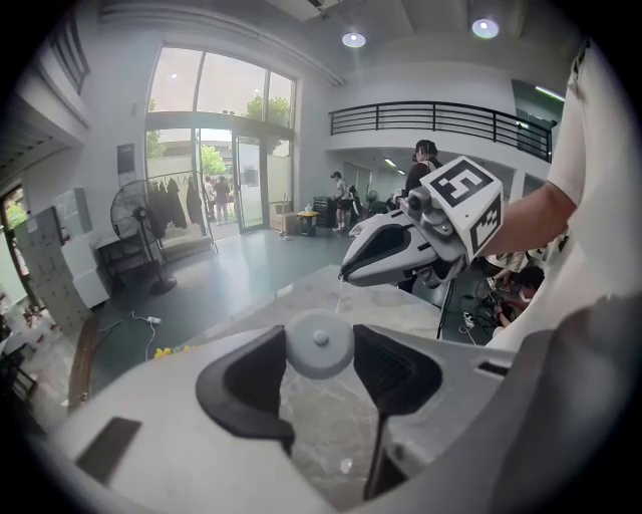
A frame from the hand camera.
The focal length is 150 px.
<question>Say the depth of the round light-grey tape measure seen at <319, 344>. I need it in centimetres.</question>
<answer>The round light-grey tape measure seen at <319, 344> sits about 9.3 centimetres away.</answer>
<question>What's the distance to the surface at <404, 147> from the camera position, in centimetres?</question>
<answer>It's 307.3 centimetres away.</answer>
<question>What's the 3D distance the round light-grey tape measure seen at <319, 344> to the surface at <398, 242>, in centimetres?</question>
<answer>It comes to 16.9 centimetres.</answer>
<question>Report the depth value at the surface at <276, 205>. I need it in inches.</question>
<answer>156.5 inches from the camera.</answer>
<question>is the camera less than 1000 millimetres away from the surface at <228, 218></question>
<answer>No</answer>
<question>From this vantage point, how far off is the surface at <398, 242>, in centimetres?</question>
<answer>The camera is 19.4 centimetres from the surface at <398, 242>.</answer>
